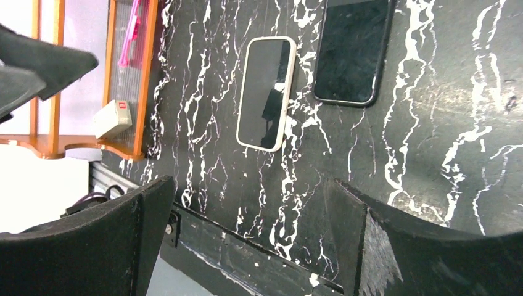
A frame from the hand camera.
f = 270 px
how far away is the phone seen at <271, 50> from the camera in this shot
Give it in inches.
It's roughly 14.4 inches from the lens.

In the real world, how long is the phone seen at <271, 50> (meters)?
I'd put the phone seen at <271, 50> at 0.157 meters.

